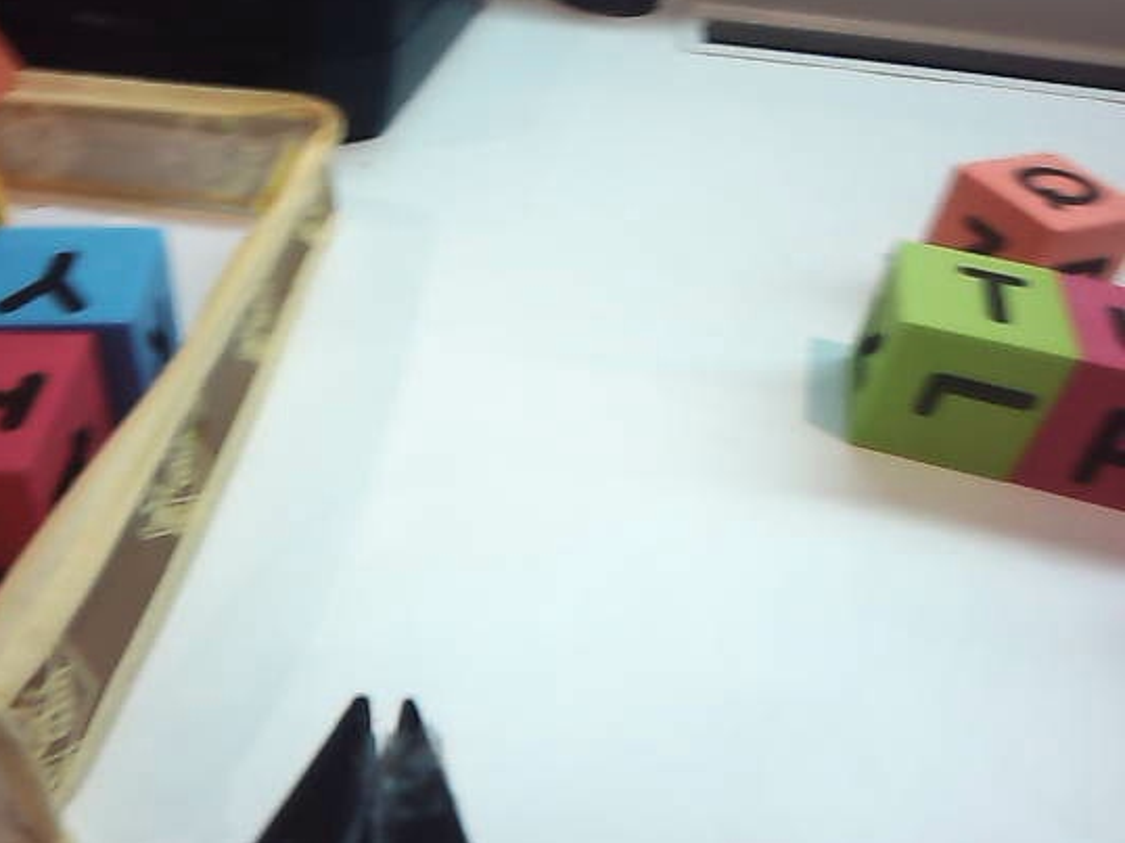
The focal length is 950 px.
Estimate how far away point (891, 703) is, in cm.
23.6
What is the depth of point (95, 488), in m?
0.205
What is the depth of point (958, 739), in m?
0.229
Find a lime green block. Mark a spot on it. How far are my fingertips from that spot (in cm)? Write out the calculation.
Where the fingertips would meet: pixel (380, 736), depth ≈ 9.5 cm
Lime green block: pixel (969, 348), depth ≈ 27.9 cm
Forward = object depth - fingertip depth = 27.9 - 9.5 = 18.4 cm
Right of the fingertips ≈ 15.4 cm
Down from the fingertips ≈ -4.0 cm
Total distance = sqrt(forward^2 + right^2 + down^2) = sqrt(18.4^2 + 15.4^2 + (-4.0)^2) = 24.3 cm
